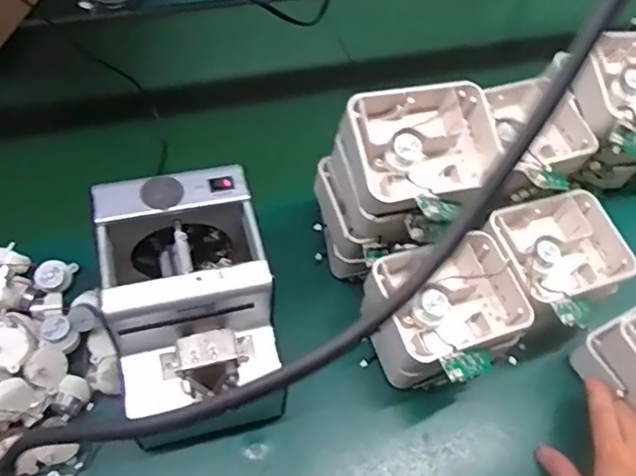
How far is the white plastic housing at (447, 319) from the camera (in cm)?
55.2
